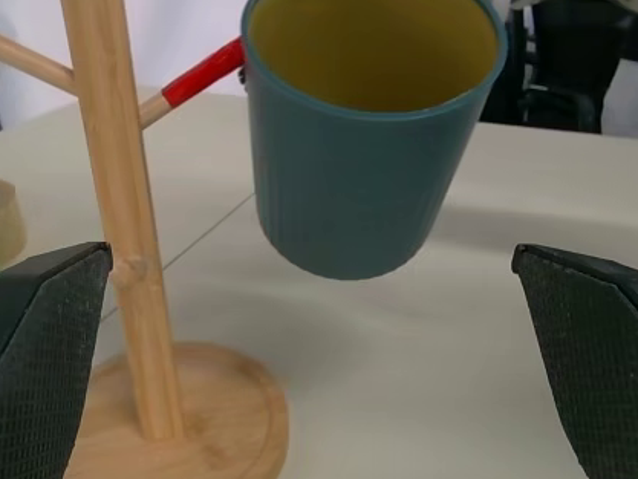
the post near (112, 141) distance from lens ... 21.8 cm.
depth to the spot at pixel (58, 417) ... 7.5 cm.
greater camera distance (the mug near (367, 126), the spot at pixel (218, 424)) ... The spot at pixel (218, 424).
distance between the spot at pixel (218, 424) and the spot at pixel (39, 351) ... 24.6 cm.
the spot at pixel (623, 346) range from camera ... 7.8 cm.
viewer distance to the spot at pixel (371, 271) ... 25.4 cm.
